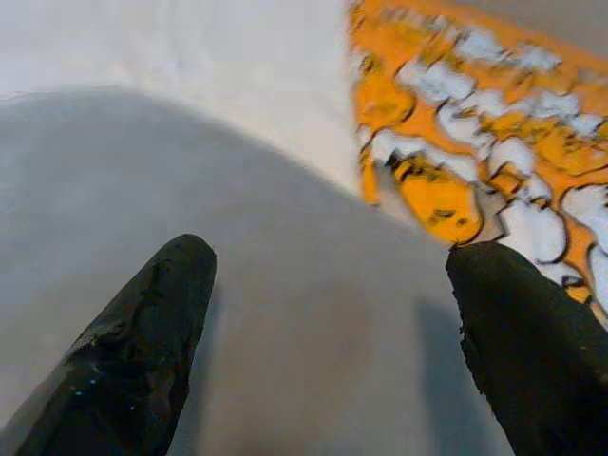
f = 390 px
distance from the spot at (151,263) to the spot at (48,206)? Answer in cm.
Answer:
Somewhere around 9.0cm.
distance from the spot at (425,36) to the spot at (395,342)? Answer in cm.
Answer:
Somewhere around 80.4cm.
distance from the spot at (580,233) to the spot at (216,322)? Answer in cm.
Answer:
Somewhere around 48.2cm.
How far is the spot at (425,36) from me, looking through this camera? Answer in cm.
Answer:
Roughly 76.9cm.
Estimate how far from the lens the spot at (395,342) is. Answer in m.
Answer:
Around 0.114m.
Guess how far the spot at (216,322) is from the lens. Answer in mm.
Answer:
It's 117mm away.
